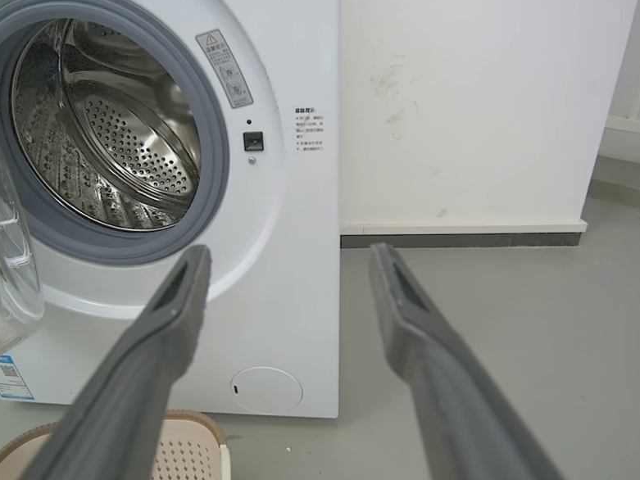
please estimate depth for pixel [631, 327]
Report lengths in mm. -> That's 879 millimetres.
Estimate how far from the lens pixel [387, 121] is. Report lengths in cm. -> That's 100.7 centimetres.
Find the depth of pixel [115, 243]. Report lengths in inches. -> Around 21.2 inches.
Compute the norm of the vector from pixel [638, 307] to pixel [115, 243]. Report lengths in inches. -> 41.7 inches or so.
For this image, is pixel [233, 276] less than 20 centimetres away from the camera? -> No.
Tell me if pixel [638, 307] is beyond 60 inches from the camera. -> No.
